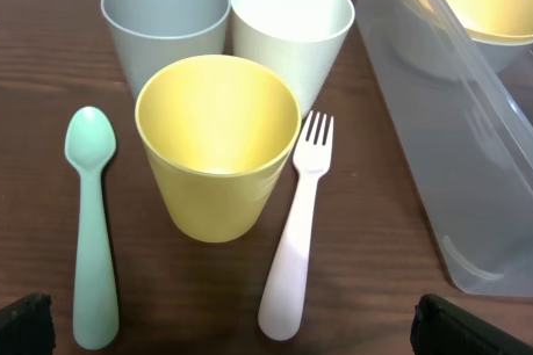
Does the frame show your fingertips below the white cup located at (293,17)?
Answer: yes
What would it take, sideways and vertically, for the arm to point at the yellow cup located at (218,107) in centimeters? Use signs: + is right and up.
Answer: (-0.4, +1.8)
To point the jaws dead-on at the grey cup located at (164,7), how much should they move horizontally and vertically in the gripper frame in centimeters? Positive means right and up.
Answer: (-4.2, +6.7)
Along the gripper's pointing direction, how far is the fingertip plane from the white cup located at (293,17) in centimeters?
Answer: 21.3
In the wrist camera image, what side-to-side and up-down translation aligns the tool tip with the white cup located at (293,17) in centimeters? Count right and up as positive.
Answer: (+4.6, +6.0)
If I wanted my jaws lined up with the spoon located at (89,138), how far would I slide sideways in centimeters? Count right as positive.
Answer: -9.1
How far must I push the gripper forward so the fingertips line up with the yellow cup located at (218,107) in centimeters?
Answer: 13.4
